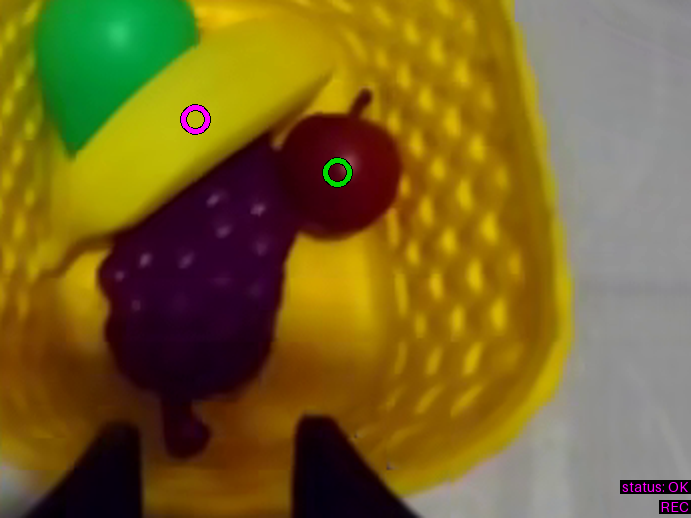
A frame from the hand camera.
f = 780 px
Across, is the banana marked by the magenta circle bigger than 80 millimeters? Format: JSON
{"value": false}

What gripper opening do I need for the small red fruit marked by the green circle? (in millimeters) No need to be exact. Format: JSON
{"value_mm": 43}

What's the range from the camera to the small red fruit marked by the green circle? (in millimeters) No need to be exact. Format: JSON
{"value_mm": 275}

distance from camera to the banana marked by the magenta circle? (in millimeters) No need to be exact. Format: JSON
{"value_mm": 243}

